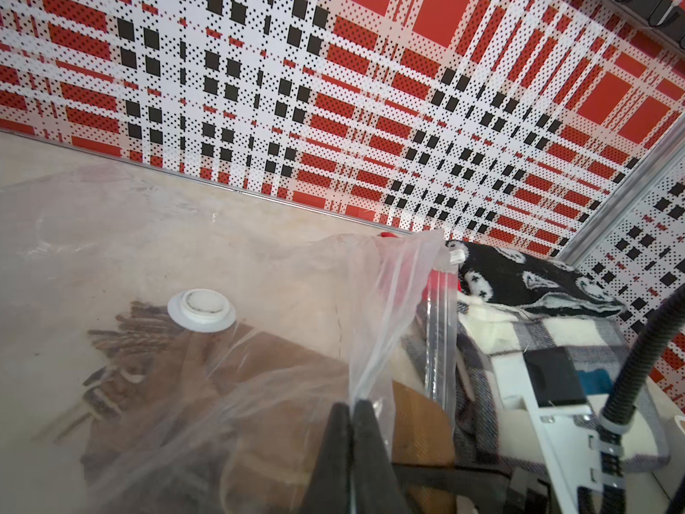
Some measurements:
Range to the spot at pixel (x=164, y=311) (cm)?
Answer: It's 30.0 cm away.
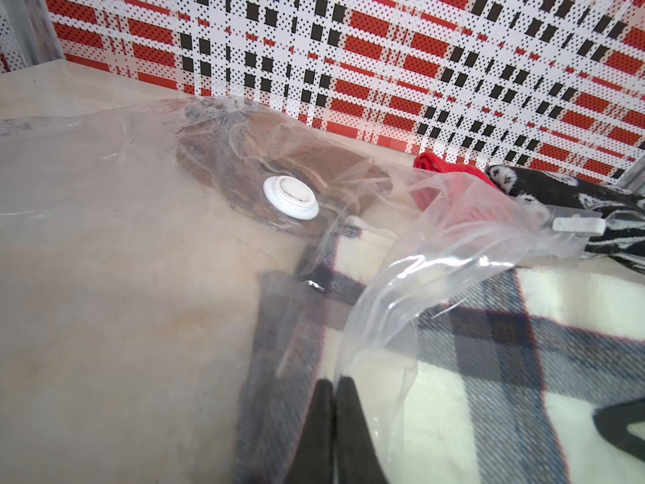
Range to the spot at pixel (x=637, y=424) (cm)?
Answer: It's 15.0 cm away.
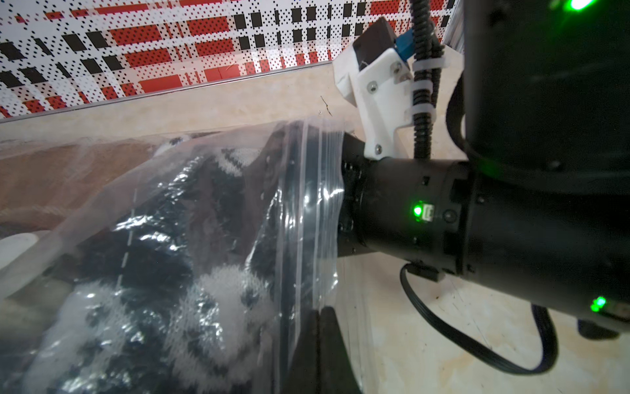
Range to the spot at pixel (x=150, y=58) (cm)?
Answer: It's 39.6 cm away.
